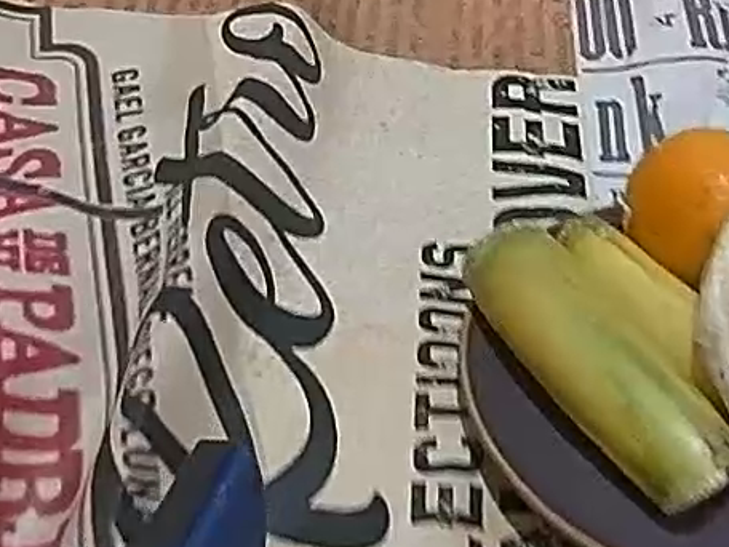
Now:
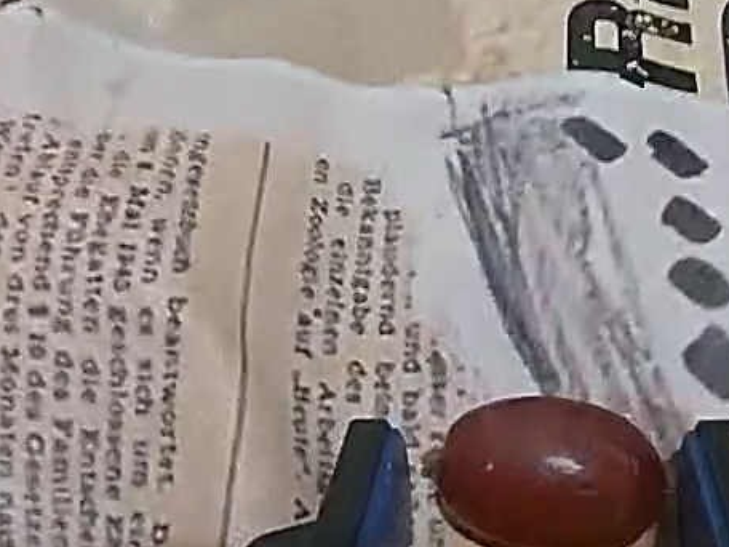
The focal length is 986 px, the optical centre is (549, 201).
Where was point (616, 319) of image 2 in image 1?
out of view
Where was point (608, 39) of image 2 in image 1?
out of view
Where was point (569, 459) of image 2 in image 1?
out of view
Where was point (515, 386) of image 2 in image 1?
out of view
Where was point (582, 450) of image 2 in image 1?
out of view
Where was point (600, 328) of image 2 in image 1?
out of view
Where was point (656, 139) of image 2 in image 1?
out of view
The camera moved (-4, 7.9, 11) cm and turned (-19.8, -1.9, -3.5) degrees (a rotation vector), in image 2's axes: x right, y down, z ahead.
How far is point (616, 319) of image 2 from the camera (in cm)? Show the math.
Same point in image 1: out of view, so can't triangulate
Depth by eye ≈ 14.2 cm
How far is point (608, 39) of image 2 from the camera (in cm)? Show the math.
Same point in image 1: out of view, so can't triangulate
Depth by eye ≈ 16.7 cm
